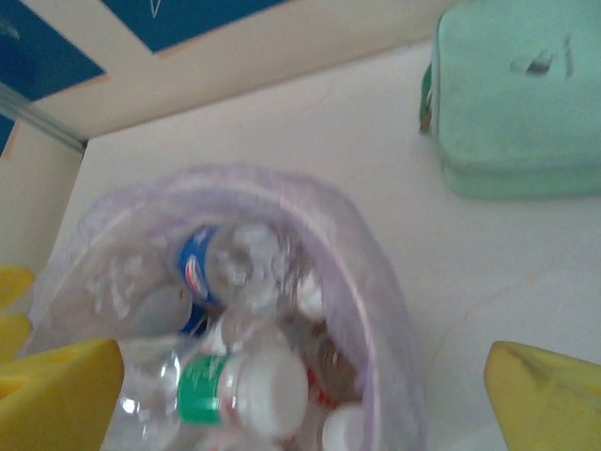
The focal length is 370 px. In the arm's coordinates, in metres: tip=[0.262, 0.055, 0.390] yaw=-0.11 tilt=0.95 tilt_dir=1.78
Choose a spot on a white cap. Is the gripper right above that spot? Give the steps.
White cap: pixel (272, 394)
Where the gripper would land: (378, 372)
Error right in the image: about -0.050 m
Error up in the image: about -0.010 m
Image right, in the arm's axes = (cos(yaw), sin(yaw)) = (cos(-0.11), sin(-0.11)) = (0.994, -0.110)
Image up, in the arm's axes = (-sin(yaw), cos(yaw)) = (0.110, 0.994)
Move = error right * image right + error up * image up = -0.050 * (0.994, -0.110) + (-0.010) * (0.110, 0.994) = (-0.051, -0.004) m
Goal = tip + move = (0.262, 0.055) + (-0.051, -0.004) = (0.211, 0.051) m
Length of the move = sqrt((-0.051)^2 + (-0.004)^2) = 0.051 m
Lined up (within 0.02 m)? 0.051 >= 0.02, so no
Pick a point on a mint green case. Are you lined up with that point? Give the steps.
Mint green case: pixel (514, 101)
Where the gripper would land: (378, 372)
Error right in the image: about 0.128 m
Error up in the image: about 0.283 m
Image right, in the arm's axes = (cos(yaw), sin(yaw)) = (cos(-0.11), sin(-0.11)) = (0.994, -0.110)
Image up, in the arm's axes = (-sin(yaw), cos(yaw)) = (0.110, 0.994)
Move = error right * image right + error up * image up = 0.128 * (0.994, -0.110) + 0.283 * (0.110, 0.994) = (0.158, 0.267) m
Goal = tip + move = (0.262, 0.055) + (0.158, 0.267) = (0.420, 0.322) m
Length of the move = sqrt(0.158^2 + 0.267^2) = 0.310 m
Lined up (within 0.02 m)? 0.310 >= 0.02, so no
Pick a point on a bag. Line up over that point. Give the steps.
Bag: pixel (146, 216)
Where the gripper would land: (378, 372)
Error right in the image: about -0.174 m
Error up in the image: about 0.115 m
Image right, in the arm's axes = (cos(yaw), sin(yaw)) = (cos(-0.11), sin(-0.11)) = (0.994, -0.110)
Image up, in the arm's axes = (-sin(yaw), cos(yaw)) = (0.110, 0.994)
Move = error right * image right + error up * image up = -0.174 * (0.994, -0.110) + 0.115 * (0.110, 0.994) = (-0.160, 0.133) m
Goal = tip + move = (0.262, 0.055) + (-0.160, 0.133) = (0.102, 0.188) m
Length of the move = sqrt((-0.160)^2 + 0.133^2) = 0.208 m
Lined up already (within 0.02 m)? 0.208 >= 0.02, so no
